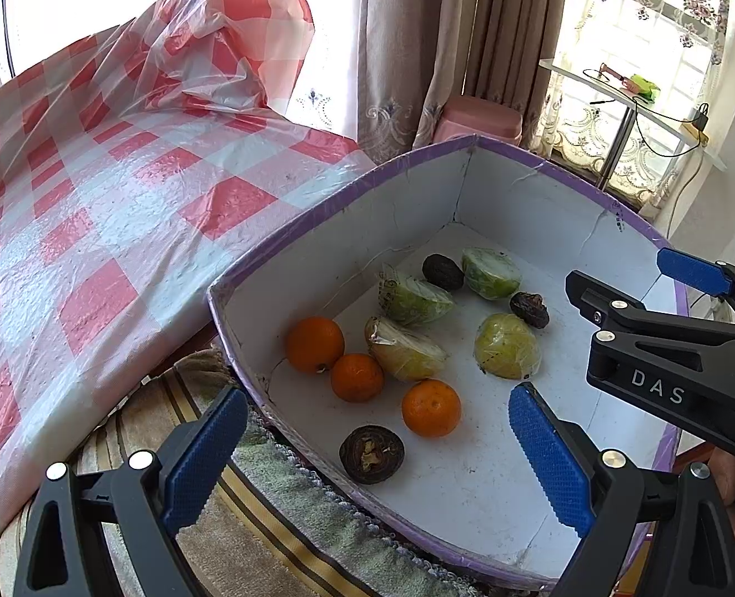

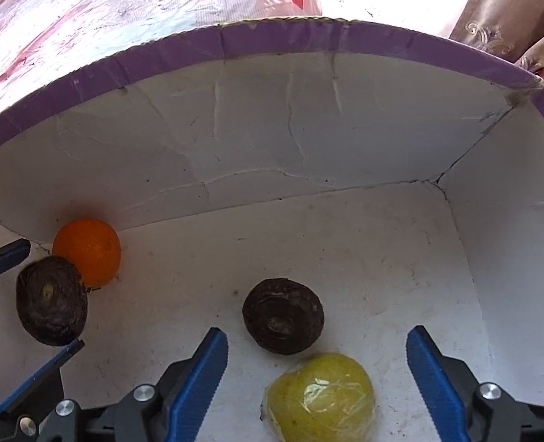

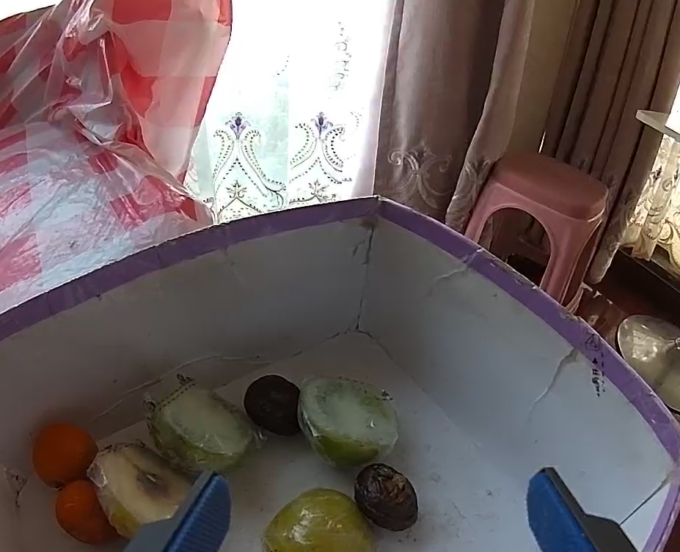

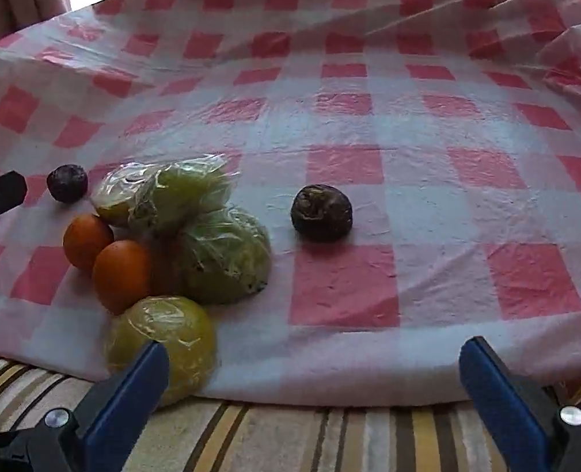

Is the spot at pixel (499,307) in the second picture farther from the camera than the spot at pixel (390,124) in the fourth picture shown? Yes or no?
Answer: No
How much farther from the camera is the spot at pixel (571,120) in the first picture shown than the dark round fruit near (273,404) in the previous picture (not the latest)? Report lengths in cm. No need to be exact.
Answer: 105 centimetres
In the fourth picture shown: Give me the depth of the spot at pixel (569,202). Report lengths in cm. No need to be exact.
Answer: 21 centimetres
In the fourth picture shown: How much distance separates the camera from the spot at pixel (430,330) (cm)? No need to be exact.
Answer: 16 centimetres
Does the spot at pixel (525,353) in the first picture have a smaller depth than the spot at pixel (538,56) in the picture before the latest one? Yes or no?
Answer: Yes
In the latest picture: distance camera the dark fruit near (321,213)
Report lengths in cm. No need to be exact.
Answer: 20 centimetres
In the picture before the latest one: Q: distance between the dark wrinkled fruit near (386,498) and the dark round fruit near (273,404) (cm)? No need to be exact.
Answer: 9 centimetres
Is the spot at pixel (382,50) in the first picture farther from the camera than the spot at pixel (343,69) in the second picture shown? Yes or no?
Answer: Yes
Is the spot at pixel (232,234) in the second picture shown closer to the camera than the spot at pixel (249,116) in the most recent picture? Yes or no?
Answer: Yes
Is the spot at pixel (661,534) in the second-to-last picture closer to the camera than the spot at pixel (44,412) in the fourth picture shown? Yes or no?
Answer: Yes
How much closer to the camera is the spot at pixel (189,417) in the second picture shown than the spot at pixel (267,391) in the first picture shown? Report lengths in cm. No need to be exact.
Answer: 17 centimetres
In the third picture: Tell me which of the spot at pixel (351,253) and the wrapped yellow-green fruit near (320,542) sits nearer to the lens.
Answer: The wrapped yellow-green fruit near (320,542)
